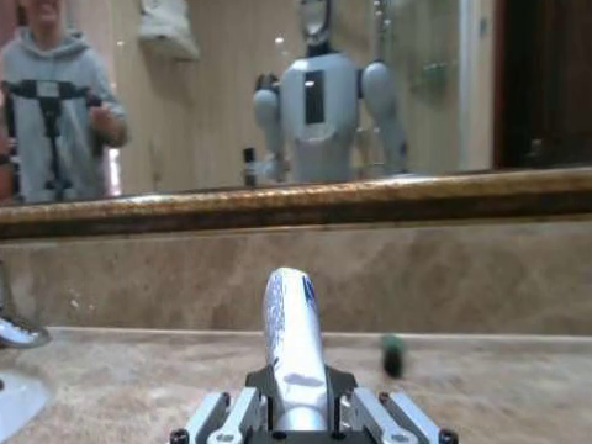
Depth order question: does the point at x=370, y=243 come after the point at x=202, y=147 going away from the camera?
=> No.
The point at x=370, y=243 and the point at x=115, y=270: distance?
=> 0.44 metres.
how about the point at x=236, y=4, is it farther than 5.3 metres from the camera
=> No.
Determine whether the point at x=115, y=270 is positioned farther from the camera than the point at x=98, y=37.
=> No.
